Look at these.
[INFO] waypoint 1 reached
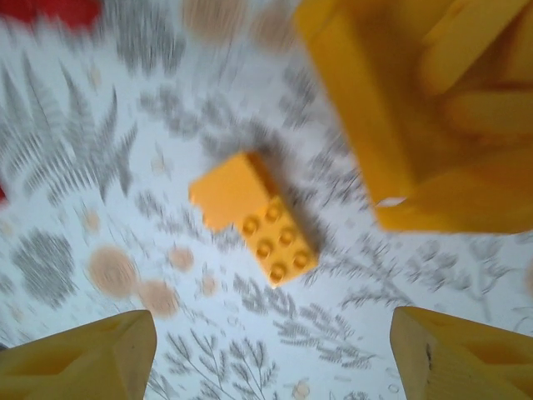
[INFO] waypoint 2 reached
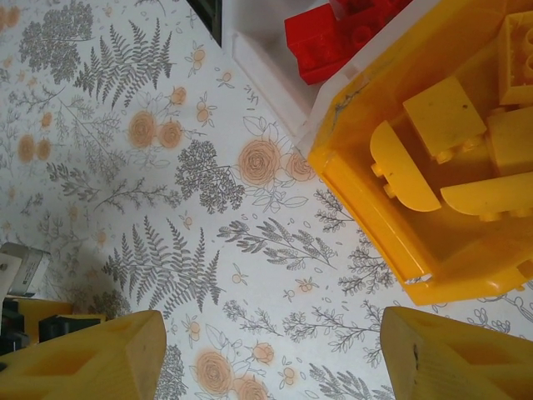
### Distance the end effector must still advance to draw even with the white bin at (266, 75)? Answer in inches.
~7.2 in

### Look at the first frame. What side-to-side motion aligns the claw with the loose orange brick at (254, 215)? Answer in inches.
0.3 in left

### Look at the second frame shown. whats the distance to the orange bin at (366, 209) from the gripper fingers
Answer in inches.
~5.1 in

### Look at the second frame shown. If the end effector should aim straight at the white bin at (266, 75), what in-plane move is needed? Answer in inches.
0.0 in left, 2.1 in up

